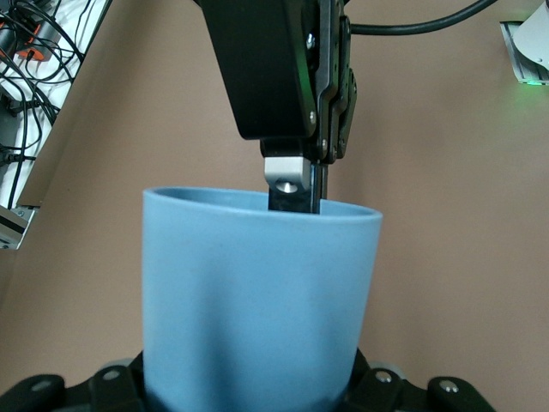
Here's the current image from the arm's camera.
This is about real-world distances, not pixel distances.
est. distance pixel (421, 161) to pixel (141, 380) = 592 mm
pixel (455, 332) depth (from camera) = 472 mm
pixel (452, 192) range from camera = 572 mm
